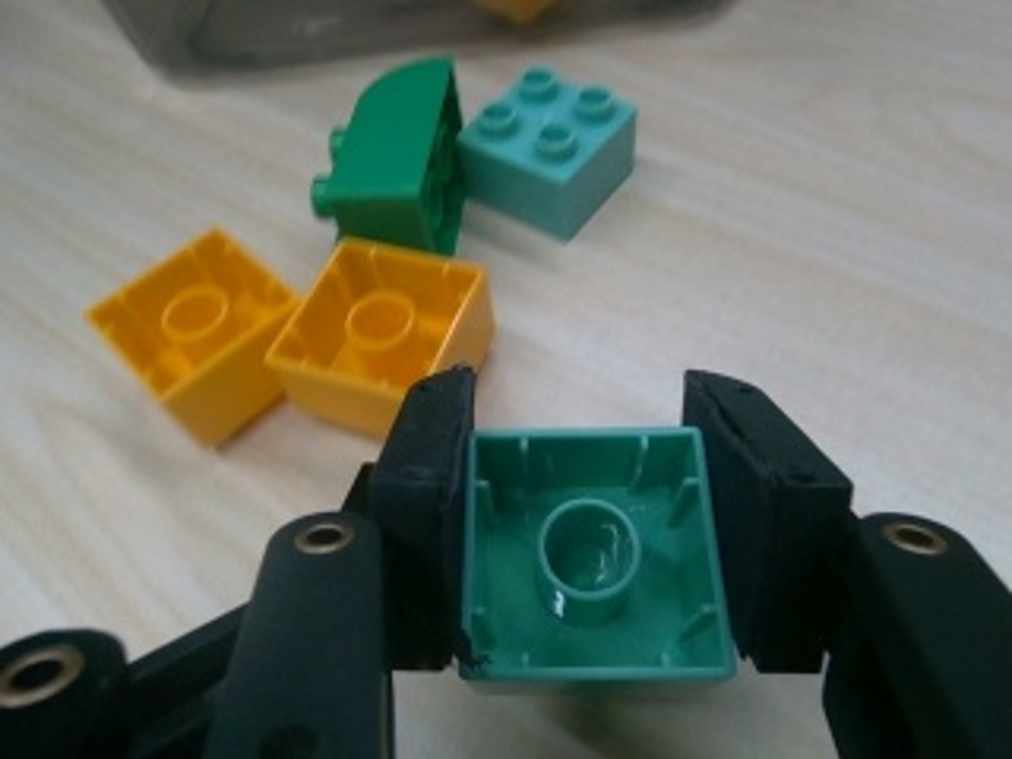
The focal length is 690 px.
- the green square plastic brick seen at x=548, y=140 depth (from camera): 16 centimetres
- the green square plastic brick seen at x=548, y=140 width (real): 4 centimetres
